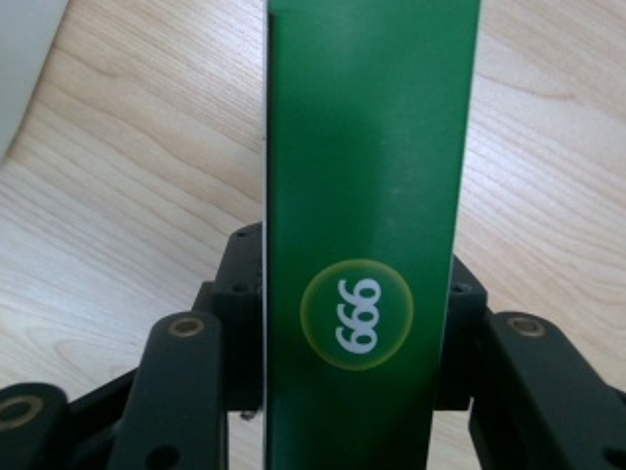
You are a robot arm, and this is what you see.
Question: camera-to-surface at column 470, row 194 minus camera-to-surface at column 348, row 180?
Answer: by 5.6in

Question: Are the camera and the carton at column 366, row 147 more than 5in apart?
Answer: Nope.

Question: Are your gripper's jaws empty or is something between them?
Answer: Something is between them.

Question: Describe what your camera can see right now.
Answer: A green box with a round 999 logo is between the two black gripper fingers, running from the top of the view to the bottom. Behind it is a light surface with a wood grain, and part of a pale, plain object shows in the upper left corner.

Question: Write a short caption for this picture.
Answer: Green 999 box between robot gripper fingers

